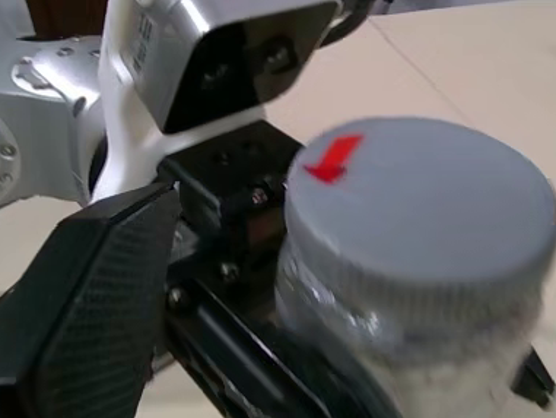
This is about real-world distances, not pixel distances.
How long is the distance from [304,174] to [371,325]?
1.10 inches

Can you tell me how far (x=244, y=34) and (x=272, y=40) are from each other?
0.033 ft

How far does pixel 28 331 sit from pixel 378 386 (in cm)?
5.9

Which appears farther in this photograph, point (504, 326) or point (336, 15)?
point (336, 15)

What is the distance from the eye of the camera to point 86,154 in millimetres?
202

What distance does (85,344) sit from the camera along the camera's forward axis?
68 mm

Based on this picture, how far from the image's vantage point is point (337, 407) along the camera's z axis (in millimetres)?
105

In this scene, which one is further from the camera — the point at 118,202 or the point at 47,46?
the point at 47,46

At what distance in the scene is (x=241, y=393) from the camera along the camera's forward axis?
0.379 ft

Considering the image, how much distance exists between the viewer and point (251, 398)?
0.371 feet

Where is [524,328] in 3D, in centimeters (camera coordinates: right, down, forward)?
(4.3, 2.1, 10.0)

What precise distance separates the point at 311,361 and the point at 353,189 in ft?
0.112

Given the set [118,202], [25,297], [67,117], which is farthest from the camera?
[67,117]

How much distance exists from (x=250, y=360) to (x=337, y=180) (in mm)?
43

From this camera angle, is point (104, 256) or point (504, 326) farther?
point (504, 326)

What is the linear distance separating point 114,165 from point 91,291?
0.107 m

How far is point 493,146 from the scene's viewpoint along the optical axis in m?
0.106

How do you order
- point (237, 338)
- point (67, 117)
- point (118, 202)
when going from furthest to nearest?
1. point (67, 117)
2. point (237, 338)
3. point (118, 202)

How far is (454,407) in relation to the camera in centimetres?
10.2

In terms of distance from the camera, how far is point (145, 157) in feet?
0.532

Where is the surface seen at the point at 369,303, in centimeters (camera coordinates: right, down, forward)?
(1.4, 1.5, 9.1)

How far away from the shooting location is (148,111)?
0.494 feet

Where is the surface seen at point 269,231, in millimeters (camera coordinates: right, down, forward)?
(-2, 5, 146)
